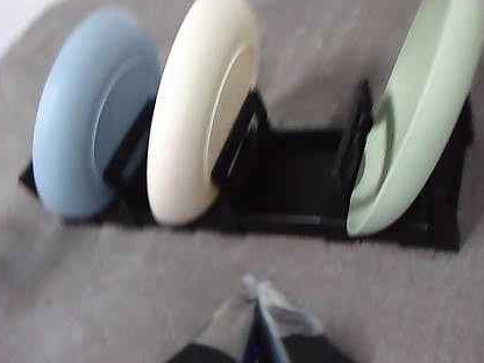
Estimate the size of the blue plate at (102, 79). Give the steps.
Actual size ≈ 17.7 cm
Edge pixels: (51, 212), (129, 15)
Size in the image = √((129 − 51)² + (212 − 15)²) = 212 px
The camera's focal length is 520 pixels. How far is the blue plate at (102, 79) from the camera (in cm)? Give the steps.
Depth = focal length × actual size ÷ size in the image = 520 × 17.7 ÷ 212 = 43.4 cm
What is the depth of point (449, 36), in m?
0.259
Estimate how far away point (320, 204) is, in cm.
44.2
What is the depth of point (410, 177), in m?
0.281
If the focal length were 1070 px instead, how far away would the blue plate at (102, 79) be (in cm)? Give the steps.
Depth = focal length × actual size ÷ size in the image = 1070 × 17.7 ÷ 212 = 89.3 cm
